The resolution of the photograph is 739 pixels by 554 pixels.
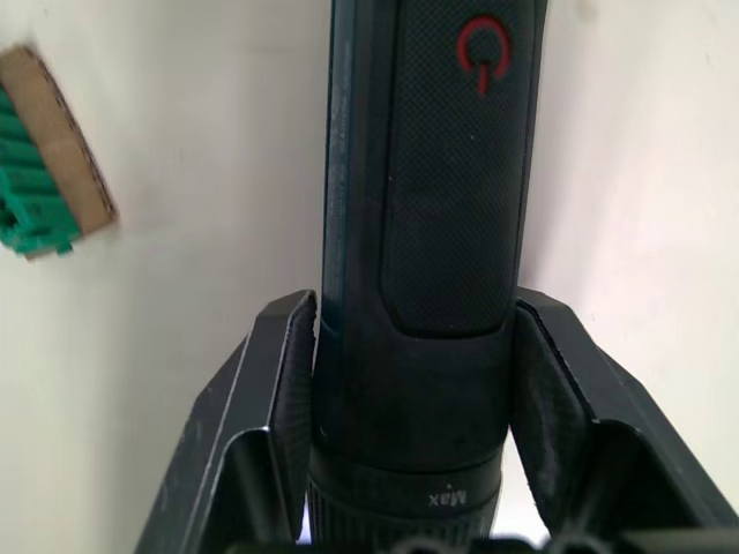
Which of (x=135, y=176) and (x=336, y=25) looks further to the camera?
(x=135, y=176)

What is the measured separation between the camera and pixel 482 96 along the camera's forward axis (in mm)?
67

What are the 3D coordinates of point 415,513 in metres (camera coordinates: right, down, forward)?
(0.008, 0.043, 0.080)

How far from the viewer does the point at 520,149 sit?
0.073m

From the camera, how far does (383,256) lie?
0.238 feet

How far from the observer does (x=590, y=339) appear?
0.072 m

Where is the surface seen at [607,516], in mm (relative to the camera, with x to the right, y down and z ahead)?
(33, 34, 61)

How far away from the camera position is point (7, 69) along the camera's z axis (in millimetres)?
101

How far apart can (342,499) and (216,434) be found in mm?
34

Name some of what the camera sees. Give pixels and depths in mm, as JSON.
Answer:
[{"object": "screwdriver", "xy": [433, 173], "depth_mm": 69}]

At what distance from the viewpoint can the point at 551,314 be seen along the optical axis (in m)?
0.079

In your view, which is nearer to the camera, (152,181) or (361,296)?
(361,296)

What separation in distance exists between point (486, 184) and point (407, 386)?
3.5 cm

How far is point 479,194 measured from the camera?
7.1cm

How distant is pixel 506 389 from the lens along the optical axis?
0.082 meters

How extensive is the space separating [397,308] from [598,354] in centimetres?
3.2

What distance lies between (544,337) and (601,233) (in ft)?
0.141
